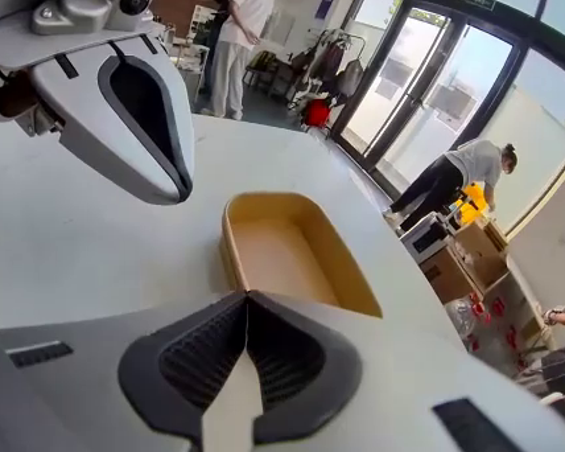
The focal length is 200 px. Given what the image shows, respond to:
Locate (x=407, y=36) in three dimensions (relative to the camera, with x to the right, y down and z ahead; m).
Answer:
(1.800, -2.340, 1.752)

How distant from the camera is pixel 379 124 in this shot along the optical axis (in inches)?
97.89

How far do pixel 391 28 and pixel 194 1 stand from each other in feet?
22.855

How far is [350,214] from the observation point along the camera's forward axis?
14.46 inches

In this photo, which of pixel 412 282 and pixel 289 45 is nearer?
pixel 412 282

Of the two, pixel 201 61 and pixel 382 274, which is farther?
pixel 201 61

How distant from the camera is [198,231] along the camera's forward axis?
0.204 meters

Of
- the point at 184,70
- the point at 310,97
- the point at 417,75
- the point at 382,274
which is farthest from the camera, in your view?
the point at 310,97

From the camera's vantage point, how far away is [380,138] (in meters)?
2.501

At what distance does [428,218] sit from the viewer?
1321 mm

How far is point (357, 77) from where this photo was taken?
7.117 ft

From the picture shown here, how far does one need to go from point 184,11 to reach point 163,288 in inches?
348.01

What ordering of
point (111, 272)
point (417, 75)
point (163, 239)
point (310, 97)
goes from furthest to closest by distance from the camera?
point (310, 97) > point (417, 75) > point (163, 239) > point (111, 272)

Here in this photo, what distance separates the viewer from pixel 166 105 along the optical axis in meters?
0.088

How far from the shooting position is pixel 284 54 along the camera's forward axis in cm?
300.7

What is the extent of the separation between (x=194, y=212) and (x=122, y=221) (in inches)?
3.16

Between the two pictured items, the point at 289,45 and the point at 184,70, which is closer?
the point at 184,70

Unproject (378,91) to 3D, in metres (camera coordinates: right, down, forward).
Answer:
(1.433, -1.802, 2.347)

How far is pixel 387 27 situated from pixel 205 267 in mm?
3556

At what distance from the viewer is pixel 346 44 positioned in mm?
2096

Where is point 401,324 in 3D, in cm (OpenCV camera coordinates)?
(16.9, 14.1, 26.3)

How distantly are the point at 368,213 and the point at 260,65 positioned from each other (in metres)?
3.716

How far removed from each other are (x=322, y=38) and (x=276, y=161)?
3405 mm
